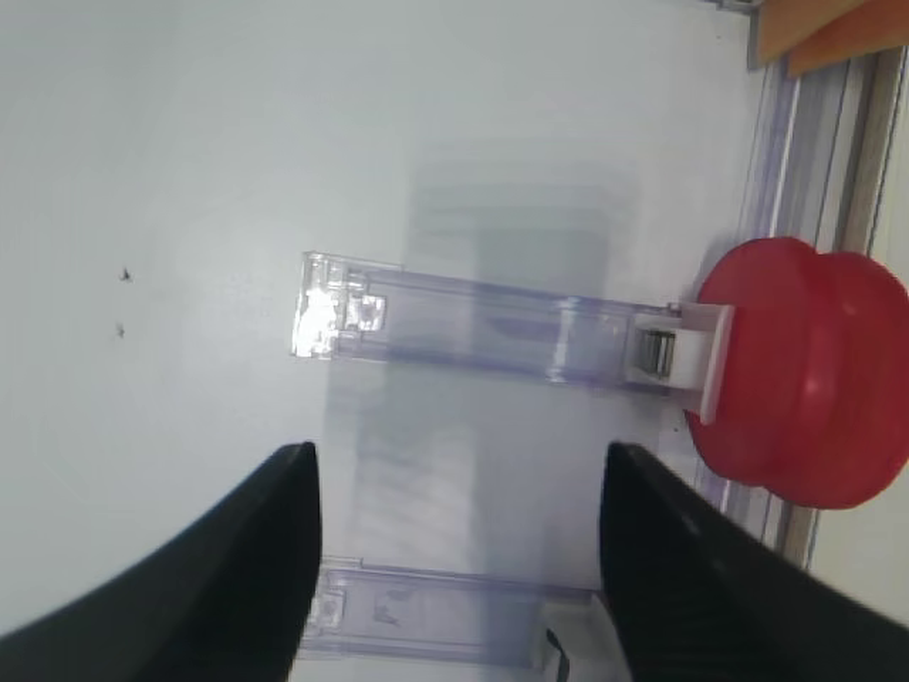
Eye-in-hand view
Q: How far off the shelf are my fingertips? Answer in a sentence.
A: The tips are 5.7 inches up.
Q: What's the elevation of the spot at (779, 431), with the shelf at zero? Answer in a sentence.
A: Its height is 3.0 inches.
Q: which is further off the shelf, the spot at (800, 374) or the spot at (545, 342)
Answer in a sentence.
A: The spot at (800, 374) is higher.
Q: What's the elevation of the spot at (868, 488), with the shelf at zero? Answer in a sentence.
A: Its height is 2.9 inches.
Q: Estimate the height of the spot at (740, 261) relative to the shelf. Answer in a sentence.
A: It's 1.6 inches up.
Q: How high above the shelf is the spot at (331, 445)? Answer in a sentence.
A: It's 0.0 inches up.
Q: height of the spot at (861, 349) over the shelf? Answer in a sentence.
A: It's 2.7 inches up.
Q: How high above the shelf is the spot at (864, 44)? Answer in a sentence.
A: Its height is 1.7 inches.
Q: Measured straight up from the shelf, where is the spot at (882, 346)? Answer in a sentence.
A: Its height is 3.0 inches.
